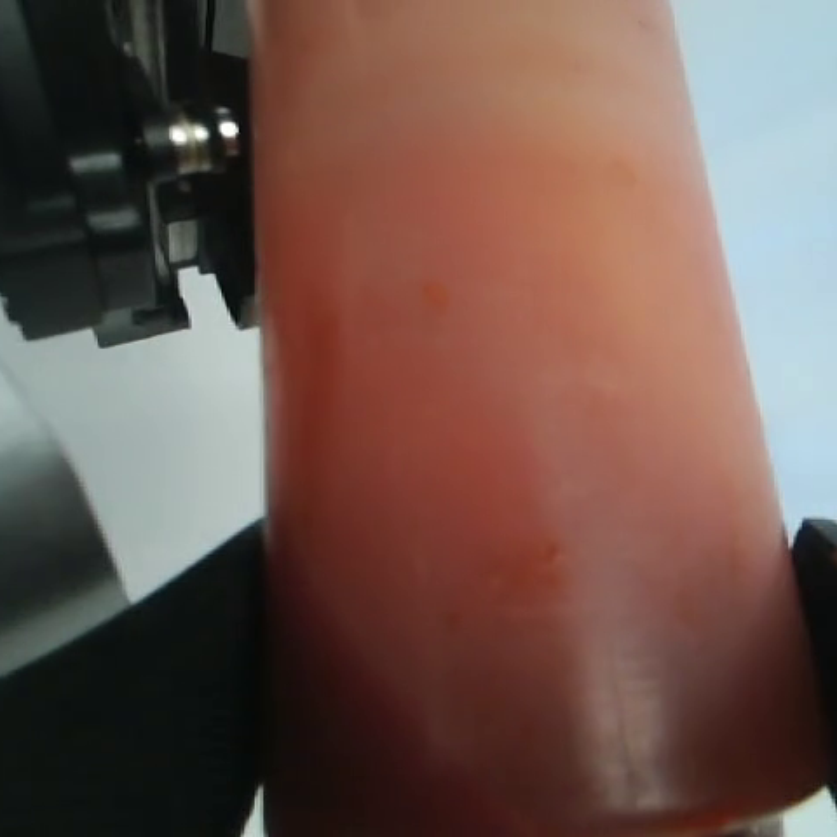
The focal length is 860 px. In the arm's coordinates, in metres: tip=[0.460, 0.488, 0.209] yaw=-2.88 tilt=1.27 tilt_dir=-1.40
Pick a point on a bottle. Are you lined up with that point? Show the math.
Bottle: pixel (501, 401)
Going straight down, the gripper lands at: (544, 624)
Offset right in the image ≈ -0.018 m
Offset up in the image ≈ -0.004 m
Image right, in the arm's axes = (cos(yaw), sin(yaw)) = (cos(-2.88), sin(-2.88)) = (-0.966, -0.259)
Image up, in the arm's axes = (-sin(yaw), cos(yaw)) = (0.259, -0.966)
Move = offset right × image right + offset up × image up = -0.018 × (-0.966, -0.259) + (-0.004) × (0.259, -0.966) = (0.016, 0.009) m
Target = tip + move = (0.460, 0.488) + (0.016, 0.009) = (0.476, 0.497) m
Length of the move = √(0.016² + 0.009²) = 0.018 m
Lined up (within 0.02 m)? 0.018 < 0.02, so yes
